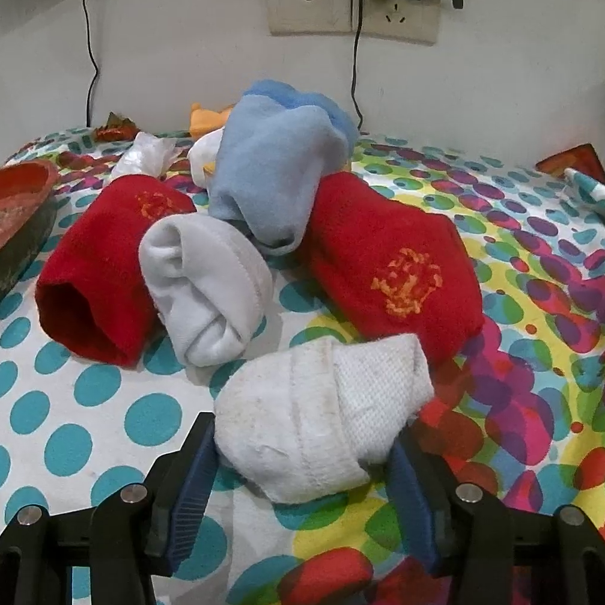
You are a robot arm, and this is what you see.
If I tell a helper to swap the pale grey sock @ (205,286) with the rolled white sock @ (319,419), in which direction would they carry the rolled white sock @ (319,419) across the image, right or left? left
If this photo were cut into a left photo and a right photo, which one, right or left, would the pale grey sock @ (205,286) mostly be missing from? right
